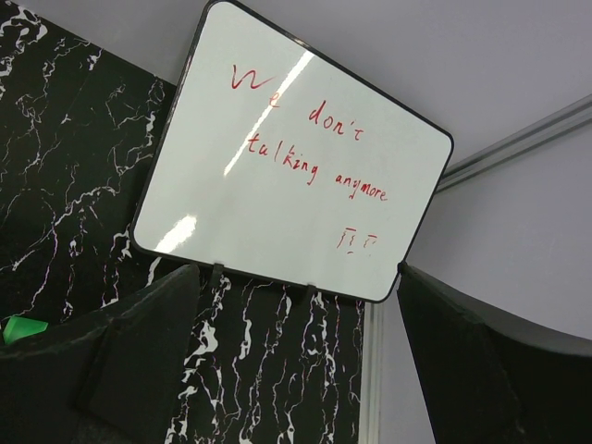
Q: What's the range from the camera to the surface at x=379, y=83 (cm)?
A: It's about 50.8 cm away.
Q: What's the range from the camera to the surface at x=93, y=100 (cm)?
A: It's about 48.0 cm away.
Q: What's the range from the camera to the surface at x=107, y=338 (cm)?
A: It's about 8.1 cm away.
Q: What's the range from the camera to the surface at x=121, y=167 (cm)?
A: It's about 47.3 cm away.
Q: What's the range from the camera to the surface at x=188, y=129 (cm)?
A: It's about 40.6 cm away.
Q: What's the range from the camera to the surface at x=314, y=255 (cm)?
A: It's about 52.5 cm away.
